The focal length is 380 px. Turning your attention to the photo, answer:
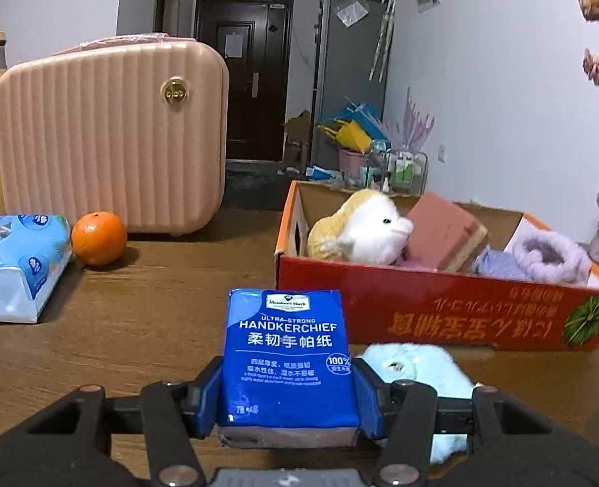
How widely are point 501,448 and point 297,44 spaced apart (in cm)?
479.9

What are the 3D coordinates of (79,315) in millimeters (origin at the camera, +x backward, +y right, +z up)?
(-285, -192, -60)

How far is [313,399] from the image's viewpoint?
0.125m

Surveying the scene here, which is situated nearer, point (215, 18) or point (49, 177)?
point (49, 177)

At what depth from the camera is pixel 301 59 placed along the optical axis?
4.254 m

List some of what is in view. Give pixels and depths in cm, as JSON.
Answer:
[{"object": "pink case", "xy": [111, 138], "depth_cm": 38.0}, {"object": "light blue plush toy", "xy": [414, 366], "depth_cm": 21.2}, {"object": "blue handkerchief pack", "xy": [288, 360], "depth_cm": 13.8}, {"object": "blue tissue pack", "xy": [10, 264], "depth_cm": 24.4}, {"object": "red cardboard box", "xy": [444, 315], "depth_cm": 27.1}]

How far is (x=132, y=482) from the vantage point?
5.1cm

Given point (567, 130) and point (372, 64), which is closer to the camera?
point (567, 130)

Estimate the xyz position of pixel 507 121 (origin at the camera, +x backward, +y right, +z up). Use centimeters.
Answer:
(-122.3, 78.2, 47.4)

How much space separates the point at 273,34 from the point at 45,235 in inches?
180.73

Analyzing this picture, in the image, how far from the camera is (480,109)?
1.423 meters

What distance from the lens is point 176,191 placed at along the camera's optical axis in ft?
1.361

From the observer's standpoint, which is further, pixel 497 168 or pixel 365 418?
pixel 497 168

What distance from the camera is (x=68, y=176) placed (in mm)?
389

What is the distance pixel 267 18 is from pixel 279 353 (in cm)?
479.9

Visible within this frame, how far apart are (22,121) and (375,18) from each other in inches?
114.60

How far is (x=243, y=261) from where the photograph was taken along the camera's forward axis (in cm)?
40.7

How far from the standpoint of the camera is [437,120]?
1.868 meters
